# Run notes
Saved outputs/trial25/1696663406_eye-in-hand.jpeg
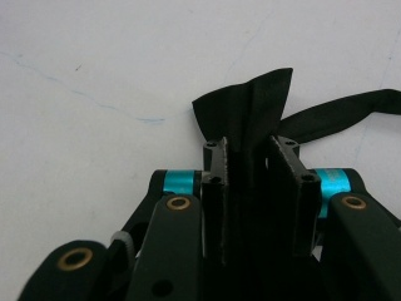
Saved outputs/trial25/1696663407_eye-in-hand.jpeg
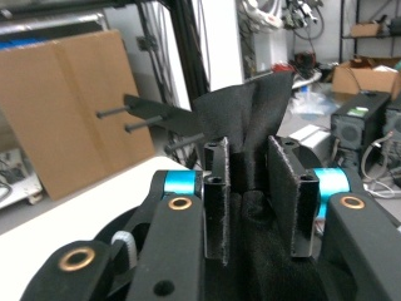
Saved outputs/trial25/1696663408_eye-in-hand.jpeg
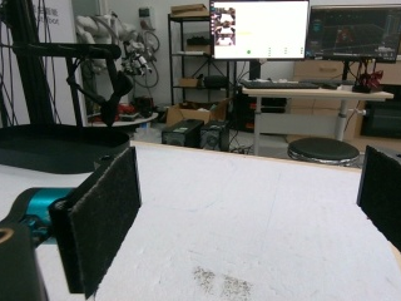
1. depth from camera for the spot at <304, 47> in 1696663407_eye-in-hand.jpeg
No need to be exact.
3.05 meters.
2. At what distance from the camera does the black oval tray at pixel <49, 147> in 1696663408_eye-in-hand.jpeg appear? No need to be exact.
0.56 meters.
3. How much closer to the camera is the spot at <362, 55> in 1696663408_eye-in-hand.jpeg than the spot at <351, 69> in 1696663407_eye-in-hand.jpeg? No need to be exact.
0.52 meters.
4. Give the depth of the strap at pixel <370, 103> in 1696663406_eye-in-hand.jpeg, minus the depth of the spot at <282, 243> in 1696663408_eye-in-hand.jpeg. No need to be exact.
-0.16 meters.
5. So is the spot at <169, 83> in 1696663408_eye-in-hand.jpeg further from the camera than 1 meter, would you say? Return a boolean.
True
